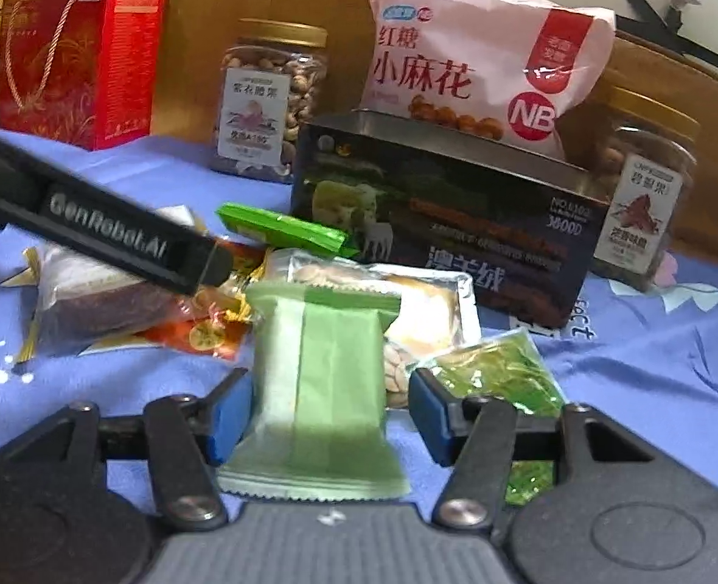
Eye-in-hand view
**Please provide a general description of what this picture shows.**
A robotic gripper is positioned around a sealed packet, with various packaged foods, jars and a box arranged on a cloth-covered surface behind it.

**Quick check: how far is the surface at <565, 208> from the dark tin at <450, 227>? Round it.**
around 7 cm

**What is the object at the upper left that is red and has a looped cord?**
A gift bag

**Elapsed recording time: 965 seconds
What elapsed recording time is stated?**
965 seconds

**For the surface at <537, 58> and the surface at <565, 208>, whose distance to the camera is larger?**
the surface at <537, 58>

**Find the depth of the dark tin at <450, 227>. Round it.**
around 27 cm

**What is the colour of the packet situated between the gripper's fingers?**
The packet is light green.

